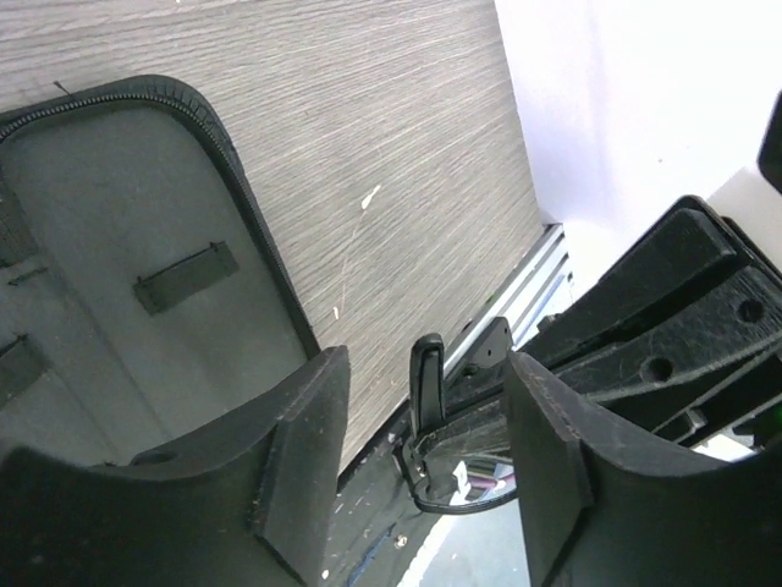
> How far in front of the end effector tip, along its axis, is the black zippered fabric pouch? Reply in plain English.
It's 0.056 meters.
> If you want to line up with the black zippered fabric pouch, is it a left or a right move? Reply in plain English.
Left for the black zippered fabric pouch.
